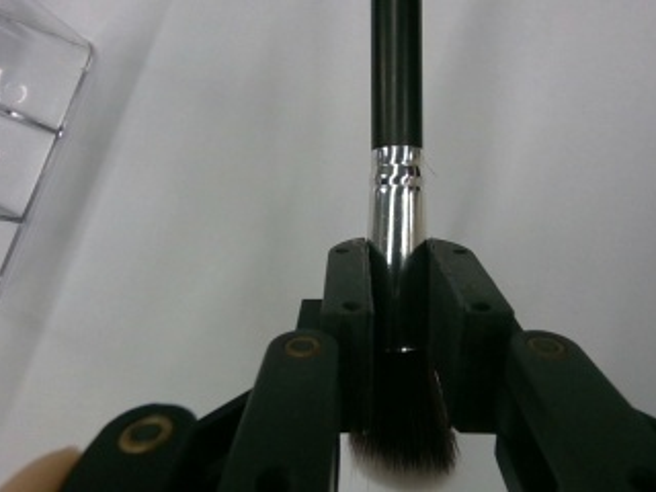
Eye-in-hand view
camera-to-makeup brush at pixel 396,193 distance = 85 mm
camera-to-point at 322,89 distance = 188 mm
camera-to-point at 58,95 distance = 206 mm
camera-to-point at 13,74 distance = 211 mm
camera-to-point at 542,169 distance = 170 mm
